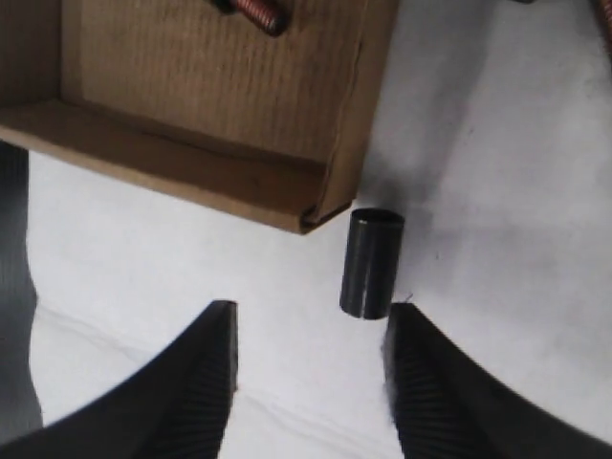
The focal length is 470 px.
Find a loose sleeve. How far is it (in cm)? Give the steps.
Pixel: (370, 263)
Edges: (363, 319), (378, 208)
Size in the image = √((378 − 363)² + (319 − 208)²) = 112 px
Real size ≈ 3.9 cm
Depth = focal length × real size / size in the image = 470 × 3.9 / 112 = 16.4 cm
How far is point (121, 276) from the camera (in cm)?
23.4
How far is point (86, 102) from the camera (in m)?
0.22
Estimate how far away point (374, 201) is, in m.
0.17
